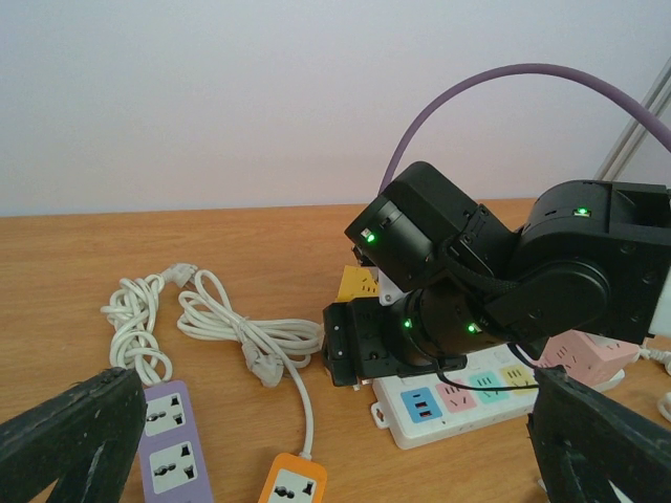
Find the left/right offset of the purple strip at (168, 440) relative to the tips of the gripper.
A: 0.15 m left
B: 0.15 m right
A

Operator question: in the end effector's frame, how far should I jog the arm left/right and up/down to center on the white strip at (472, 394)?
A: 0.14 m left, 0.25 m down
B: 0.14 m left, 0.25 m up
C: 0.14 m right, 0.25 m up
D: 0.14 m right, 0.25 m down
D

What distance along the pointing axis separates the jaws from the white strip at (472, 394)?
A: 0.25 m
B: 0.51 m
A

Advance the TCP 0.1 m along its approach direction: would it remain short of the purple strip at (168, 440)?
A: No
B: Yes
B

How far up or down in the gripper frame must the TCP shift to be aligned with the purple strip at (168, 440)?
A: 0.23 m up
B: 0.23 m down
B

